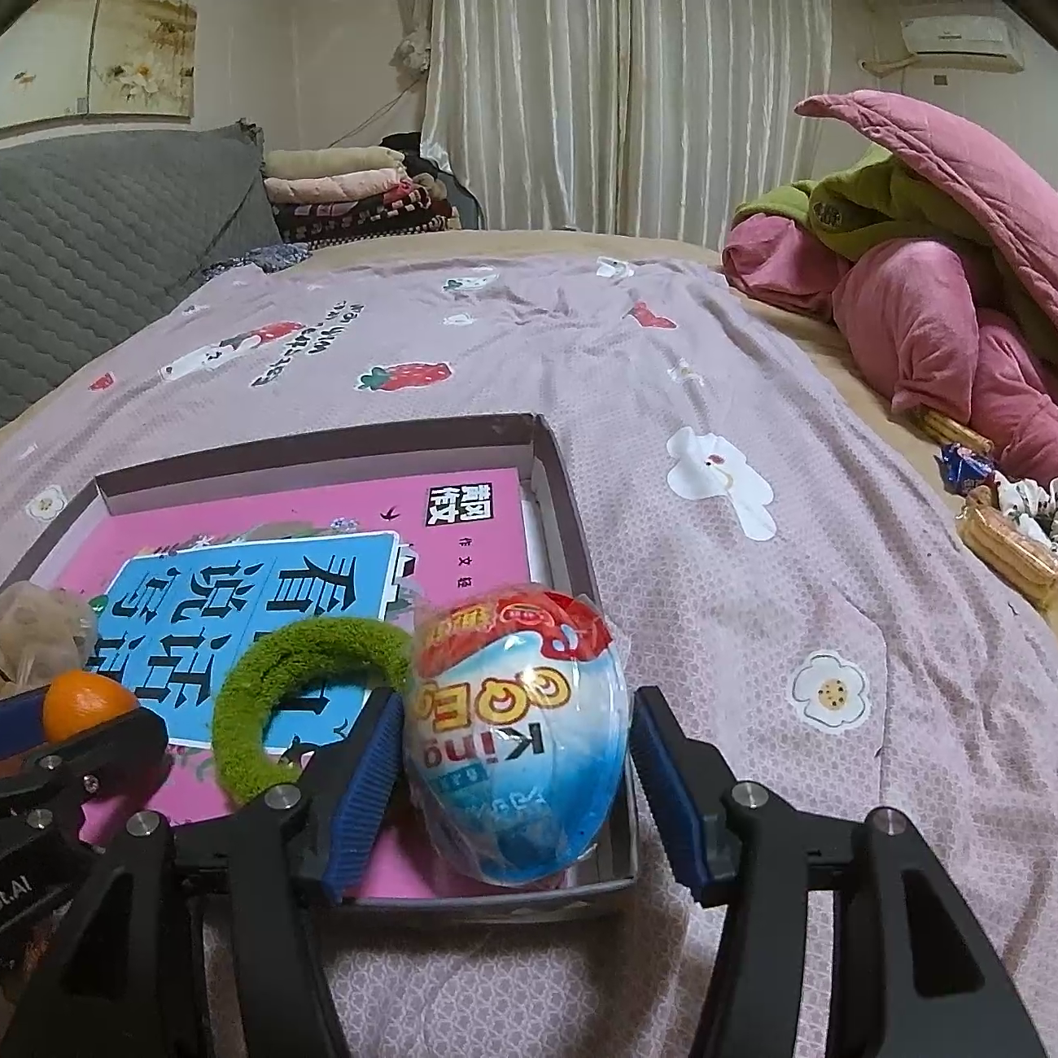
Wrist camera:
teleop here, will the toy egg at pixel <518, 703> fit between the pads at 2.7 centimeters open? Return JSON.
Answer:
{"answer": false}
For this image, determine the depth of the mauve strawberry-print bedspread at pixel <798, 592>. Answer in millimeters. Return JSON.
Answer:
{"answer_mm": 197}
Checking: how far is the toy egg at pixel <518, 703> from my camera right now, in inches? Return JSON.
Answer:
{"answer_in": 3.6}
